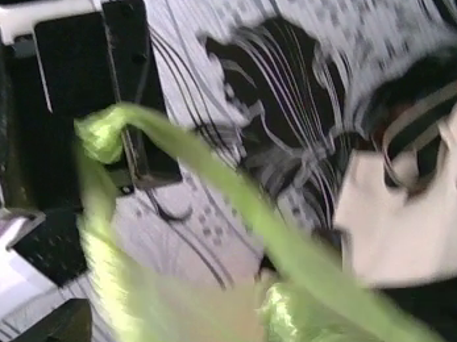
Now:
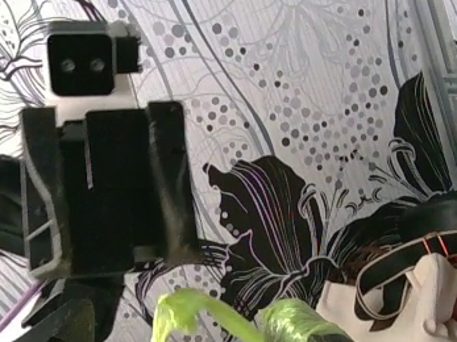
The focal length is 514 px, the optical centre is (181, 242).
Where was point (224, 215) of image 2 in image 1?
[230, 92]
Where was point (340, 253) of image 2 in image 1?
[368, 121]
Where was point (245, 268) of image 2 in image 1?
[261, 152]
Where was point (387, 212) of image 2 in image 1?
[423, 67]
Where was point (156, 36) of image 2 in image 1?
out of view
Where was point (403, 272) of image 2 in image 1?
[438, 132]
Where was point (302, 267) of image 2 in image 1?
[326, 144]
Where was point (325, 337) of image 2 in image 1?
on the gripper
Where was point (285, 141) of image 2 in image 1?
out of view
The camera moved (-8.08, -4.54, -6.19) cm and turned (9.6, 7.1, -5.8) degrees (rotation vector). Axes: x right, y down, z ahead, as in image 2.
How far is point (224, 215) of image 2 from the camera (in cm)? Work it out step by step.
In image 1: (230, 92)
Lens distortion: small
Corrected for the turn = (230, 92) rotated by (-9.6, -7.1, 5.8) degrees = (176, 185)
Disparity in x = 176 − 224 = -48 px
Pixels from centre = 176 − 181 = -5 px
Depth = (focal length × move right − pixels from centre × move ahead) / disparity = (514 × (-8.08) − (-5) × (-6.19)) / (-48) = (-4153.12 − 30.95) / (-48) = -4184.07 / (-48) = 87.2 cm
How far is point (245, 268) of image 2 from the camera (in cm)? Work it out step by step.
In image 1: (261, 152)
Lens distortion: small
Corrected for the turn = (261, 152) rotated by (-9.6, -7.1, 5.8) degrees = (200, 245)
Disparity in x = 200 − 245 = -45 px
Pixels from centre = 200 − 181 = 19 px
Depth = (focal length × move right − pixels from centre × move ahead) / disparity = (514 × (-8.08) − 19 × (-6.19)) / (-45) = (-4153.12 − (-117.61)) / (-45) = -4035.51 / (-45) = 89.7 cm
